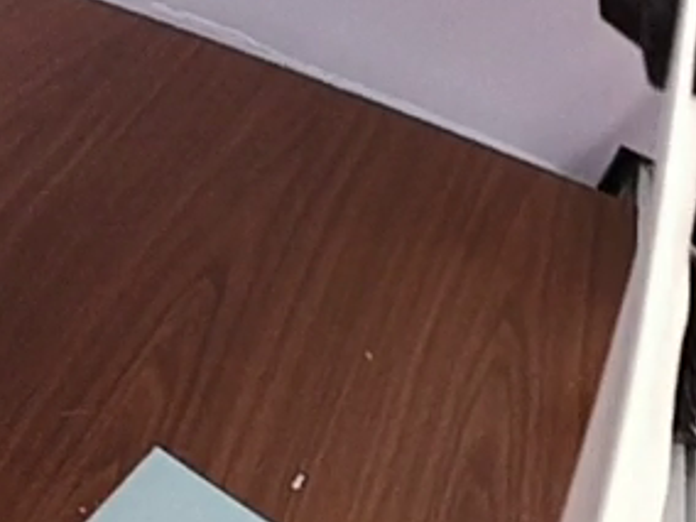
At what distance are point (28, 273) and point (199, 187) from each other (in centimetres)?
14.0

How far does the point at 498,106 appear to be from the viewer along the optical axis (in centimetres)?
71.4

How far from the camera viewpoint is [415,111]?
2.411 ft

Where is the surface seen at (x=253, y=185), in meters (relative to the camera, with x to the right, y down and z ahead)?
(-0.067, -0.053, 0.578)

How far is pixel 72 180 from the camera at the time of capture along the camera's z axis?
0.540 m

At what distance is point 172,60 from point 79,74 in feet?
0.269

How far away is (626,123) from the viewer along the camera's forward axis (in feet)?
2.245

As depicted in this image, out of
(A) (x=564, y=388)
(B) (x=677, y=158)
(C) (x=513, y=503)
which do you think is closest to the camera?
(B) (x=677, y=158)

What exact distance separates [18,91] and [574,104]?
0.459 m

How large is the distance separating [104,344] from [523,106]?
42.6 cm

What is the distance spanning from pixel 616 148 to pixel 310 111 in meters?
0.273

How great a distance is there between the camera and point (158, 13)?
28.96 inches

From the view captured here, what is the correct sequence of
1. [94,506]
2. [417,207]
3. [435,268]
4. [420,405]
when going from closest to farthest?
[94,506] < [420,405] < [435,268] < [417,207]

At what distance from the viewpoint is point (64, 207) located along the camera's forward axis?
0.519 metres

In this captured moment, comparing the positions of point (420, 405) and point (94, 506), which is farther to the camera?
point (420, 405)

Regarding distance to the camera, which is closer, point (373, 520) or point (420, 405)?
point (373, 520)

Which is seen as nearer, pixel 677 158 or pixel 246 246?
pixel 677 158

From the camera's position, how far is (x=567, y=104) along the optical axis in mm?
691

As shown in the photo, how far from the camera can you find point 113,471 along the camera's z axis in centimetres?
40.1

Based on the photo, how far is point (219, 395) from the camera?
44.9 cm

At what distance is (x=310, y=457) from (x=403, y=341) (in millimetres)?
107

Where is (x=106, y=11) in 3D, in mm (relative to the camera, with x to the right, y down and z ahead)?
(-220, -217, 696)

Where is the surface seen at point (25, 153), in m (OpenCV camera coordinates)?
(-0.226, -0.072, 0.546)
